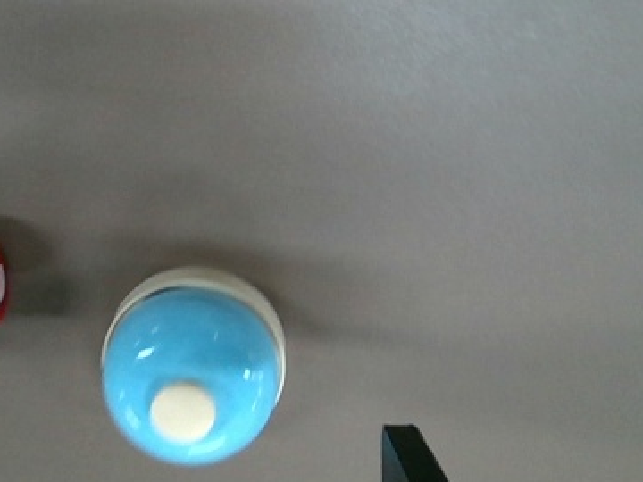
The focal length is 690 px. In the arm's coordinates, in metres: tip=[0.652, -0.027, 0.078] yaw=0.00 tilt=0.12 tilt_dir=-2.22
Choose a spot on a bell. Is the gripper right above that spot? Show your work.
Bell: at (193, 366)
Going straight down, the gripper lands at: (198, 347)
Error right in the image ≈ -0.001 m
Error up in the image ≈ -0.005 m
Image right, in the arm's axes = (cos(yaw), sin(yaw)) = (cos(0.00), sin(0.00)) = (1.000, 0.000)
Image up, in the arm's axes = (-sin(yaw), cos(yaw)) = (0.000, 1.000)
Move = error right * image right + error up * image up = -0.001 * (1.000, 0.000) + (-0.005) * (0.000, 1.000) = (-0.001, -0.005) m
Target = tip + move = (0.652, -0.027) + (-0.001, -0.005) = (0.651, -0.032) m
Length of the move = sqrt((-0.001)^2 + (-0.005)^2) = 0.005 m
Lined up (within 0.02 m)? 0.005 < 0.02, so yes
